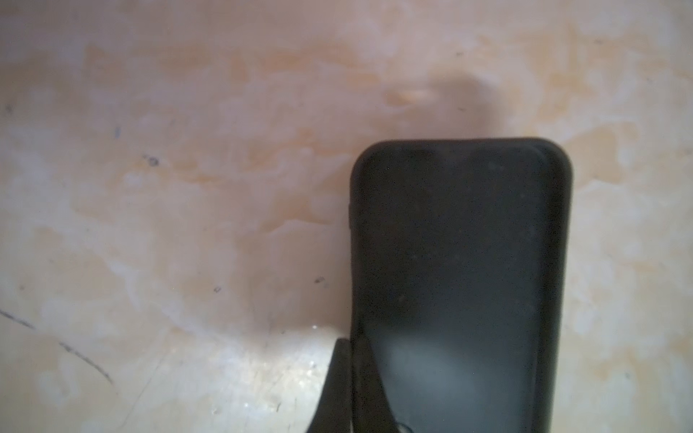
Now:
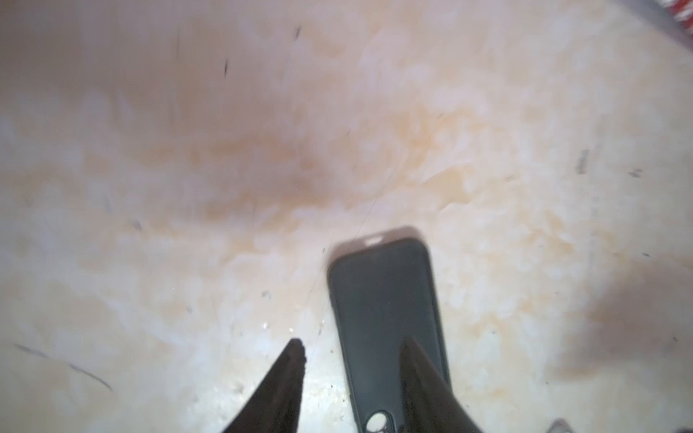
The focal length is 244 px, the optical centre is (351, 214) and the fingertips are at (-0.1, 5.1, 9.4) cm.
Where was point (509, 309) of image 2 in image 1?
[655, 346]
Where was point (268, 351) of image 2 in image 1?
[317, 360]
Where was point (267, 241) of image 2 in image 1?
[329, 206]
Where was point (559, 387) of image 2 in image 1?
out of view
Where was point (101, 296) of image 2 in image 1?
[102, 254]
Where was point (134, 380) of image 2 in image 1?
[139, 373]
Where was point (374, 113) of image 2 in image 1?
[501, 27]
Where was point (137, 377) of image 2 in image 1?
[144, 370]
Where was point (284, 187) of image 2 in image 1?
[358, 130]
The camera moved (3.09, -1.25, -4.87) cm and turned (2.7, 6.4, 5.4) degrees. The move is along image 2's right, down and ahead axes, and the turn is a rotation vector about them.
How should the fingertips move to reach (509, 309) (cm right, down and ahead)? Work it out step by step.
Same point in image 1: (655, 346)
Lens distortion: small
Corrected for the turn = (655, 346) rotated by (-2.7, -6.4, -5.4) degrees = (609, 319)
Shift in x = 609 - 509 = 100 px
Pixels from centre = 609 - 351 = 258 px
Depth = (focal length * move right - pixels from centre * move ahead) / shift = (244 * 3.09 - 258 * (-4.87)) / 100 = (753.96 - (-1256.46)) / 100 = 2010.42 / 100 = 20.1 cm
Right of the camera: about 13.0 cm
Down from the camera: about 7.3 cm
Offset = (right, down, depth) - fingertips = (13.0, 7.3, 20.1) - (-0.1, 5.1, 9.4) = (13.1, 2.2, 10.7) cm
Between the fingers? no
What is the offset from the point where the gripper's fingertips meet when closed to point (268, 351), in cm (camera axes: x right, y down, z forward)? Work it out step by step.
Same point in image 1: (317, 360)
Lens distortion: small
Corrected for the turn = (317, 360) rotated by (-2.7, -6.4, -5.4) degrees = (303, 383)
Shift in x = 303 - 268 = 35 px
Pixels from centre = 303 - 351 = -48 px
Depth = (focal length * move right - pixels from centre * move ahead) / shift = (244 * 3.09 - (-48) * (-4.87)) / 35 = (753.96 - 233.76) / 35 = 520.2 / 35 = 14.9 cm
Right of the camera: about -5.1 cm
Down from the camera: about 7.8 cm
Offset = (right, down, depth) - fingertips = (-5.1, 7.8, 14.9) - (-0.1, 5.1, 9.4) = (-5.0, 2.7, 5.5) cm
Between the fingers? no
